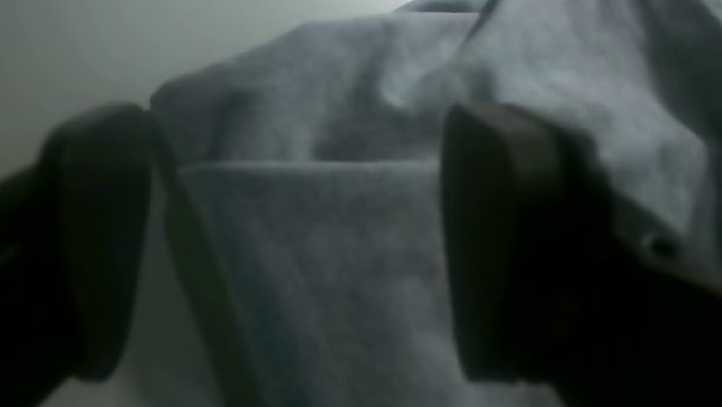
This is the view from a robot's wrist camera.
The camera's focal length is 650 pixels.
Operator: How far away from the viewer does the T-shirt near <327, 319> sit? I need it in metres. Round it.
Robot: About 0.20 m.
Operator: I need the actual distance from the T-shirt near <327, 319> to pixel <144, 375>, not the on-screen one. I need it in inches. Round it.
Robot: Looks like 2 in.
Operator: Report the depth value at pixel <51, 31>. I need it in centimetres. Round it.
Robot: Maybe 20 cm.
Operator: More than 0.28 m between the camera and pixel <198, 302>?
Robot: nope
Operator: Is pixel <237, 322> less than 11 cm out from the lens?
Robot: nope
